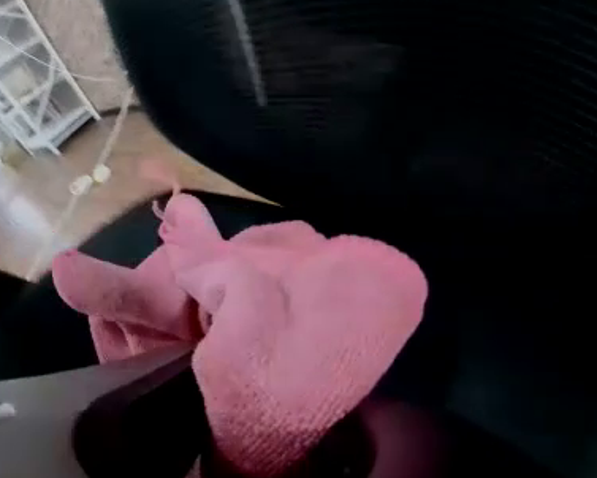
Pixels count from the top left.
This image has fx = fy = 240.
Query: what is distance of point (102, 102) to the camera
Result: 4.9 ft
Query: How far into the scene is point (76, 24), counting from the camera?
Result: 2.6 ft
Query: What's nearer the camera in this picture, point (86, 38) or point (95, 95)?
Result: point (86, 38)
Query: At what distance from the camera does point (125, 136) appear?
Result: 4.1 ft
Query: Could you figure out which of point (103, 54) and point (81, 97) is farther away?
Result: point (81, 97)
